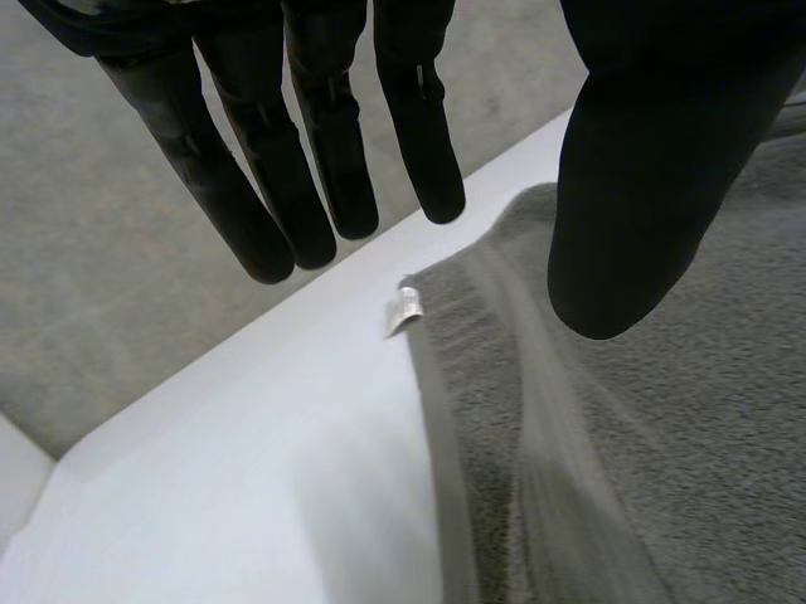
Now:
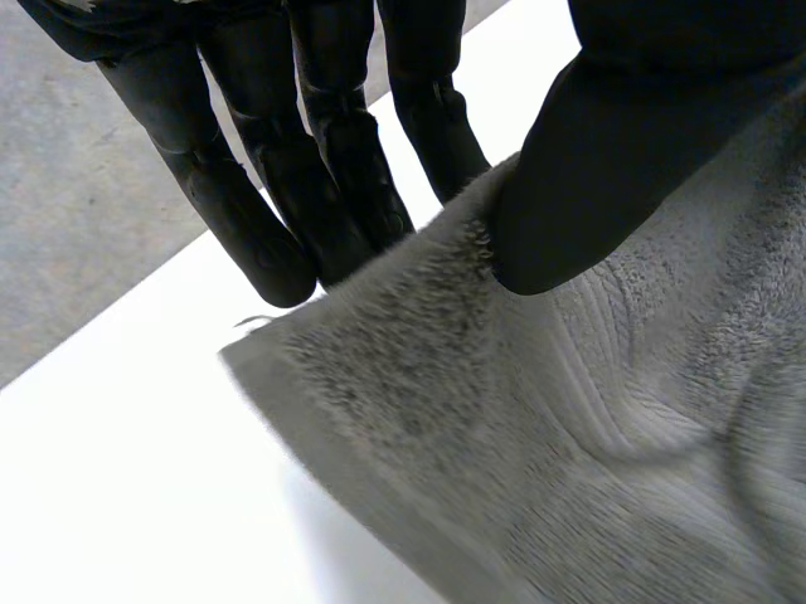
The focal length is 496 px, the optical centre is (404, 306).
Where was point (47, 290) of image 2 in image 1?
[196, 307]
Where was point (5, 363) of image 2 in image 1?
[158, 365]
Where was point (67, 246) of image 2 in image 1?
[215, 272]
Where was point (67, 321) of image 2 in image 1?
[207, 335]
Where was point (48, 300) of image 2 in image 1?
[195, 315]
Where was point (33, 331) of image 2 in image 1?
[181, 341]
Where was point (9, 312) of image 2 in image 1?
[167, 323]
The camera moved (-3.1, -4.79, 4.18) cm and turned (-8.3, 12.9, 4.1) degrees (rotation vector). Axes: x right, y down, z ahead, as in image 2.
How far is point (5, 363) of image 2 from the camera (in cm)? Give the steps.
Same point in image 1: (158, 365)
Lens distortion: small
With the camera's turn undone = (158, 365) rotated by (8.3, -12.9, -4.1) degrees = (5, 320)
Parallax in y = 320 − 363 = -43 px
Pixels from centre = 320 − 306 = 14 px
Depth = (focal length × move down − pixels from centre × move ahead) / parallax = (496 × (-4.79) − 14 × 4.18) / (-43) = (-2375.84 − 58.52) / (-43) = -2434.36 / (-43) = 56.6 cm
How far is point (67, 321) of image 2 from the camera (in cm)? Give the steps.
Same point in image 1: (207, 335)
Lens distortion: small
With the camera's turn undone = (207, 335) rotated by (8.3, -12.9, -4.1) degrees = (63, 282)
Parallax in y = 282 − 321 = -39 px
Pixels from centre = 282 − 306 = -24 px
Depth = (focal length × move down − pixels from centre × move ahead) / parallax = (496 × (-4.79) − (-24) × 4.18) / (-39) = (-2375.84 − (-100.32)) / (-39) = -2275.52 / (-39) = 58.3 cm
